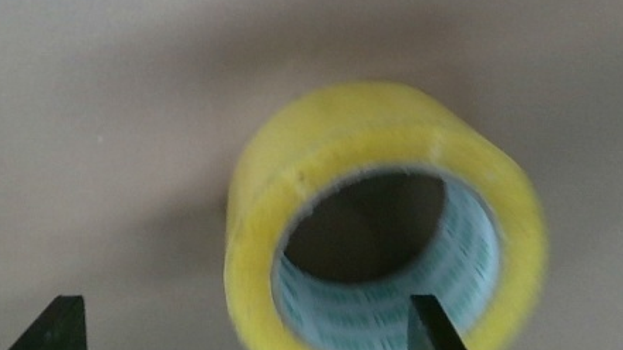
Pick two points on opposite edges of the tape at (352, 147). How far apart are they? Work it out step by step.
Physical size ≈ 10.1 cm
Edges: (228, 244), (546, 244)
Size in pixels = 546 - 228 = 318 px
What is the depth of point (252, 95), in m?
0.205
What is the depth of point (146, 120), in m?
0.204
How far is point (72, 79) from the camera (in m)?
0.197
